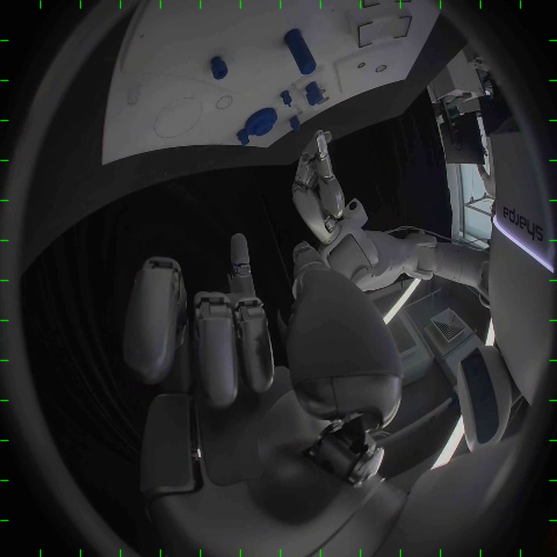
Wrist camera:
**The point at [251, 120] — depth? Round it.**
About 21 cm.

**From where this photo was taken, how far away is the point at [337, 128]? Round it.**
About 43 cm.

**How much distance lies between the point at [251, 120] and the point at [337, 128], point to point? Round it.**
About 40 cm.

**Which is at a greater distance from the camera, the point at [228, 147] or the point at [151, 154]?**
The point at [228, 147].

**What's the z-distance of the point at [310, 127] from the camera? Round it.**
About 36 cm.

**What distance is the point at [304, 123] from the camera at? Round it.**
About 32 cm.

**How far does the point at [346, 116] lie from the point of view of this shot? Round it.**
About 34 cm.

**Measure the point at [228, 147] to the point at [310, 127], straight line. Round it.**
About 25 cm.

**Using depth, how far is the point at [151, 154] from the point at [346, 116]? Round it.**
About 50 cm.

